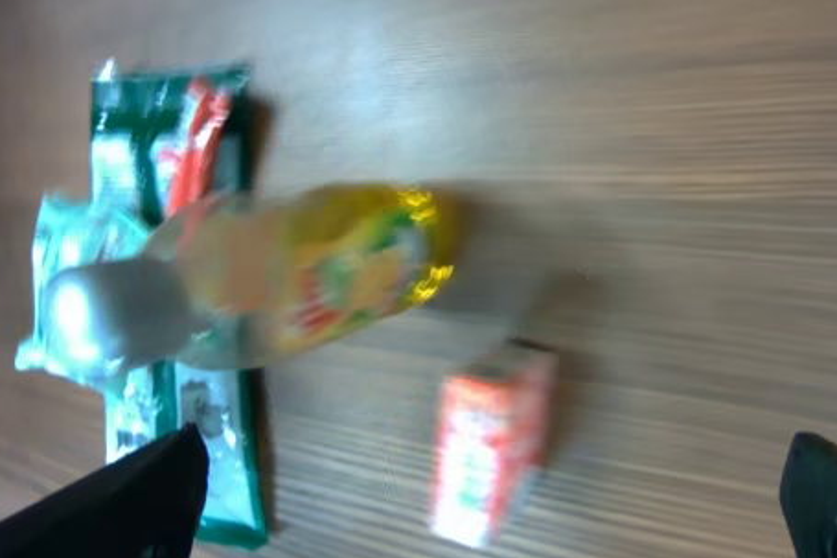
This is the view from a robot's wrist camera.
How far is the green packet near column 166, row 396 laterally from where the fingertips are? Measure in meters.
Left: 0.211 metres
How far is the yellow bottle laterally from where the fingertips are? Measure in meters.
Left: 0.063 metres
Give the straight-line distance between the package near column 493, row 415 and the tool tip. Measure in meters.
0.138 metres
How far does the hand need to go straight ahead to be even with the green packet near column 166, row 396? Measure in meters.
0.229 metres
What advance is still needed to bring the fingertips level with the yellow bottle? Measure in meters.
0.111 metres
